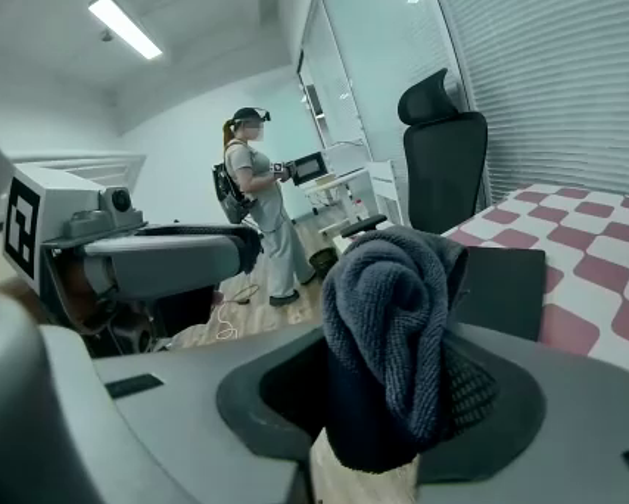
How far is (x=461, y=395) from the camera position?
0.07 metres

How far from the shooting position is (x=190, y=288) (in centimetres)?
12.6

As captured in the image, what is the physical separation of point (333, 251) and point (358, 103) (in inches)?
47.17

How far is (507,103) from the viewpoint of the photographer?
1.358ft

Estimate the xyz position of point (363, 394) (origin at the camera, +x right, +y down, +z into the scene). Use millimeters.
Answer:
(16, 58, 84)

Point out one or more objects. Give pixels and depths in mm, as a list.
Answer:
- cloth (392, 314): 78 mm

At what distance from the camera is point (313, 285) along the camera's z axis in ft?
6.59

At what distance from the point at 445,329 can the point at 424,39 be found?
3.479ft

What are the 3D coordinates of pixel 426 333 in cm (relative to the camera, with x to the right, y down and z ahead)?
(4.1, 3.3, 7.7)

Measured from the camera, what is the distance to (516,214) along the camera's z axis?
0.37 metres

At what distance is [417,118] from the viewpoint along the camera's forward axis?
726 mm

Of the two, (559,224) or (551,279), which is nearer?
(551,279)

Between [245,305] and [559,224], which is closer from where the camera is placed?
[559,224]

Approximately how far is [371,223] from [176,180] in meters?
3.60

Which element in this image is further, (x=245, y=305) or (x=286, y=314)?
(x=245, y=305)

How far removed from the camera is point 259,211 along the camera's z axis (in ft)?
5.72

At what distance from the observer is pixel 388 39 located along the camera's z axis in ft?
2.48

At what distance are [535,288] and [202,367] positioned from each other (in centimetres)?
35.7
